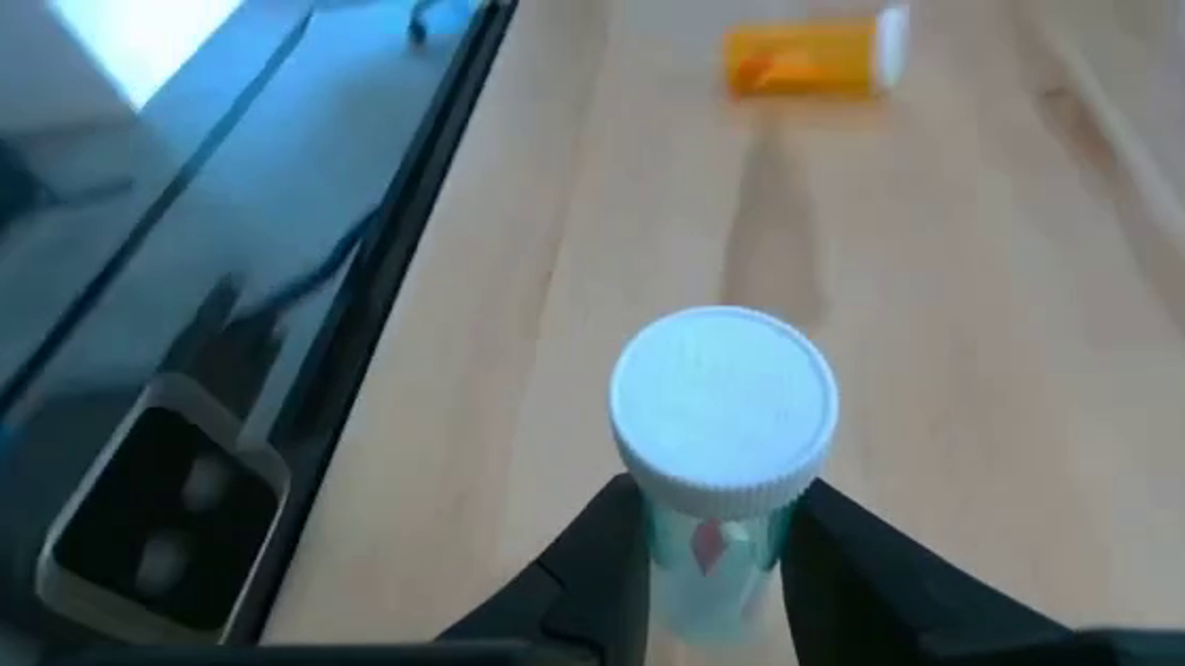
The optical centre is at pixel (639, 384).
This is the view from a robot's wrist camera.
(1) Express the location of the yellow bottle relative to the camera as a 3D vector in m, with the axes being x forward, y left, z up.
Solution: (0.246, -0.059, 0.117)
